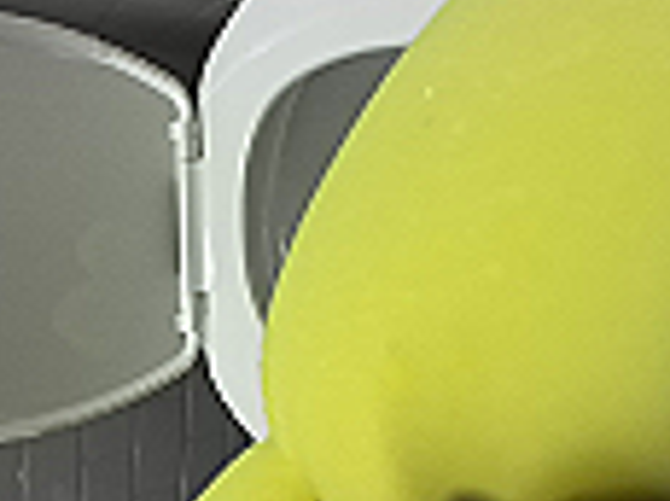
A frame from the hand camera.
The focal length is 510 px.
[request] Which has more distance from the camera: the spot at pixel (55, 329) or the spot at pixel (288, 8)?
[reply] The spot at pixel (55, 329).
[request] Give me the range from the camera to the spot at pixel (195, 200). Use m. A rough figure will do.
[reply] Approx. 0.50 meters.
[request] In the actual world, the spot at pixel (288, 8) is how far from the spot at pixel (32, 171)? Use m. A rough figure will do.
[reply] Approx. 0.28 meters.
[request] What's the camera's distance to the spot at pixel (131, 189)? Use m. A rough figure will do.
[reply] Approx. 0.50 meters.
[request] Under 0.3 meters from the camera, the spot at pixel (253, 183)?
[reply] No.
[request] Range to the spot at pixel (49, 468)? Use m. A rough figure will do.
[reply] Approx. 0.72 meters.
[request] Quick check: how far is the spot at pixel (55, 329) from the spot at pixel (253, 183)? Use m. A rough figure will do.
[reply] Approx. 0.23 meters.
[request] Find the depth of the spot at pixel (32, 171). Use m. A rough figure will do.
[reply] Approx. 0.46 meters.
